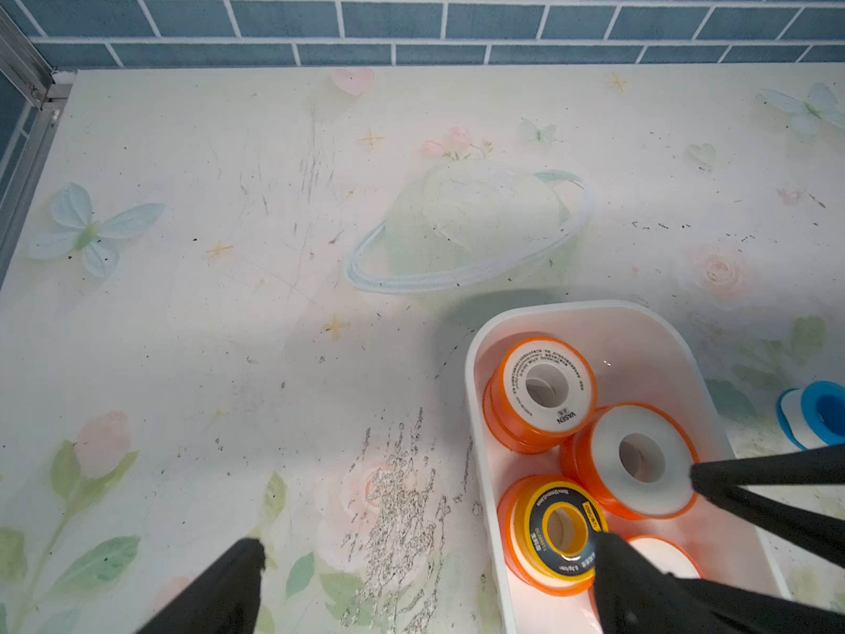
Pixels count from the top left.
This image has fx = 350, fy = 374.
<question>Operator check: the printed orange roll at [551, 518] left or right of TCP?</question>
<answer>right</answer>
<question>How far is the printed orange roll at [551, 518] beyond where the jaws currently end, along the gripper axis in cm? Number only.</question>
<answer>10.0</answer>
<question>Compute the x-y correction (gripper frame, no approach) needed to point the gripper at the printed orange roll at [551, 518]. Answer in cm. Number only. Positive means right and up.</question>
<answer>(8.5, -12.3)</answer>
